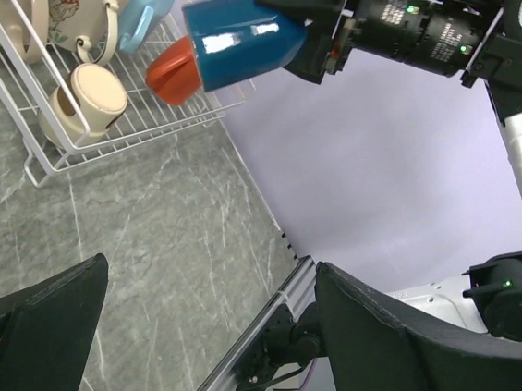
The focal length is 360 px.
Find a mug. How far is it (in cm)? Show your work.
Position in the image: (243, 39)
Edge pixels: (193, 49), (296, 21)
Size in the image = sqrt((296 - 193)^2 + (49 - 21)^2) = 107 px
Real size ≈ 9.9 cm
Depth = focal length * real size / size in the image = 360 * 9.9 / 107 = 33.3 cm
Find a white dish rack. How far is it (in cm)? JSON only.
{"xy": [28, 82], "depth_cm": 37.6}
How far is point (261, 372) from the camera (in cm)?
59.6
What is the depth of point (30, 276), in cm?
40.3
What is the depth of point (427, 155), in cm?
67.0
